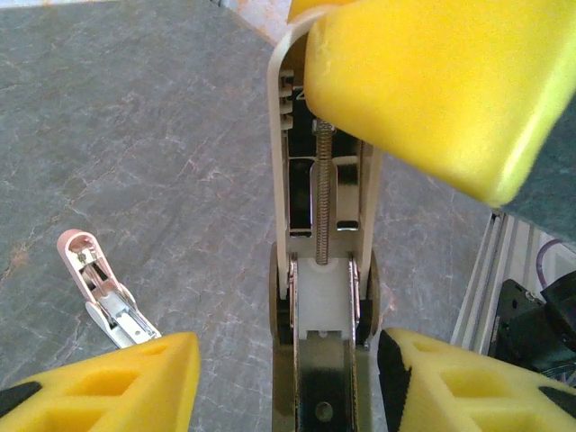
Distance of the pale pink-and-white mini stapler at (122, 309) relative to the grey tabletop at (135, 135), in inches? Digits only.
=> 8.9
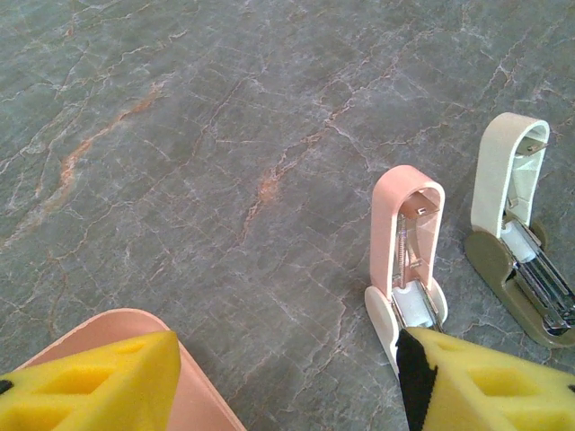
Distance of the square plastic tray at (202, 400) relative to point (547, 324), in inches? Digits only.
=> 6.4
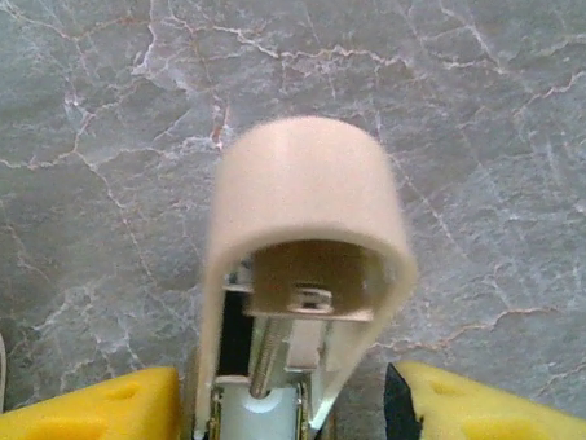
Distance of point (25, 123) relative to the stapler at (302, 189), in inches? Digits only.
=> 3.5
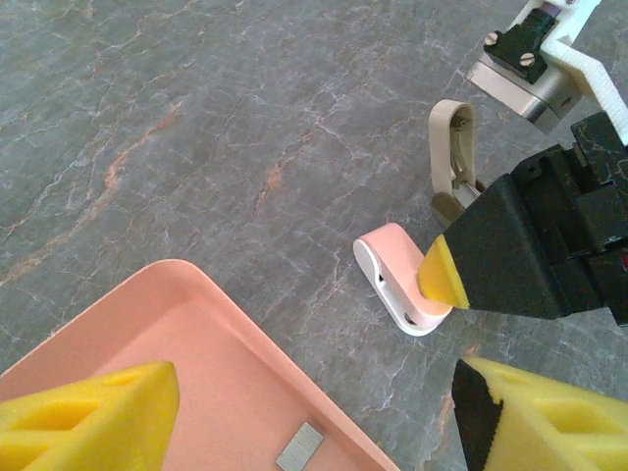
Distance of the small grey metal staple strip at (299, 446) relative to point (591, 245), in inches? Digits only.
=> 6.1
